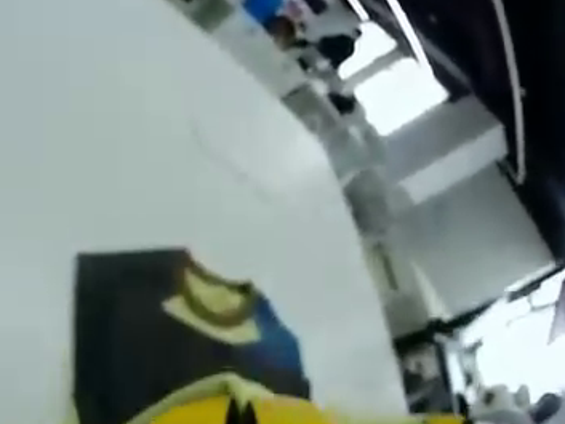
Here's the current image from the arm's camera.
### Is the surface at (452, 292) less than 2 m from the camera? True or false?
false

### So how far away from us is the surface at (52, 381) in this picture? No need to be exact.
0.2 m

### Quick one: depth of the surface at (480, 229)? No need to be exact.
4.7 m

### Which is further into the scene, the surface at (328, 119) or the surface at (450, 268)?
the surface at (450, 268)

